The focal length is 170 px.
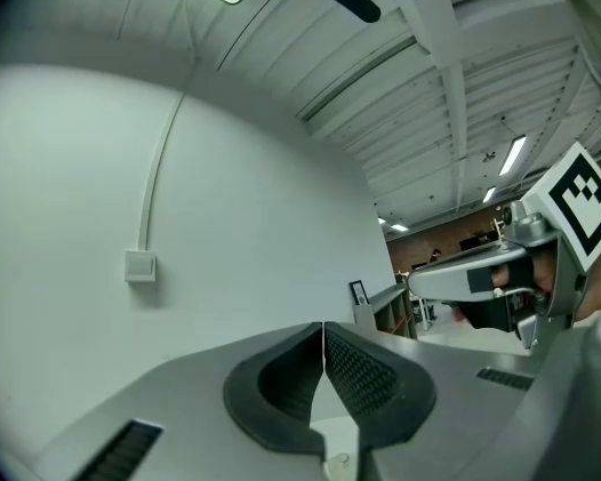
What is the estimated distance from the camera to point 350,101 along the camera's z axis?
1074 millimetres

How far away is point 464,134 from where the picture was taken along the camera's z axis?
1.22 m

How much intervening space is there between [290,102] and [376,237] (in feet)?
4.78

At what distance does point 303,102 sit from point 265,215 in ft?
3.62

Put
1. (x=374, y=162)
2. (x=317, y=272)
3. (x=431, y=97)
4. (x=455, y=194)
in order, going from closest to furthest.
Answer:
(x=317, y=272) < (x=431, y=97) < (x=374, y=162) < (x=455, y=194)

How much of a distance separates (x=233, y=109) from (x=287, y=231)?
2.556 feet

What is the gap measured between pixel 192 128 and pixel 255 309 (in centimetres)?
81.4

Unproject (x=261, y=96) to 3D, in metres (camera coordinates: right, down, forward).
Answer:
(-0.313, -1.041, 1.045)

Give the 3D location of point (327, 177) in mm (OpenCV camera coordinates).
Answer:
(205, -499, 1305)

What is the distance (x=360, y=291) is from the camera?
3.589 ft

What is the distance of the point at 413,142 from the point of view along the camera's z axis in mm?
1703

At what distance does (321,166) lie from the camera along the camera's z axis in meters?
1.30

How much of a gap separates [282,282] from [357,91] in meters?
1.44

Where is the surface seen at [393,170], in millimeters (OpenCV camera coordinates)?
(1378, -1067, 2261)

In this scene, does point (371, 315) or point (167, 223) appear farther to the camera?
point (371, 315)

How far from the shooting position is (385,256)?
1.66 meters

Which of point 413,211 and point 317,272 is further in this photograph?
point 413,211

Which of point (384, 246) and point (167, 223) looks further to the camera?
point (384, 246)

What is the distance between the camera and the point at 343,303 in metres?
0.97

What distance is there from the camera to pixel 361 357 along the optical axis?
0.06 m

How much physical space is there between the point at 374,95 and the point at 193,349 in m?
1.72

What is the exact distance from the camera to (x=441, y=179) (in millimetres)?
2556

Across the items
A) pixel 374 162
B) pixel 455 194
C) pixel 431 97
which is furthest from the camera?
pixel 455 194
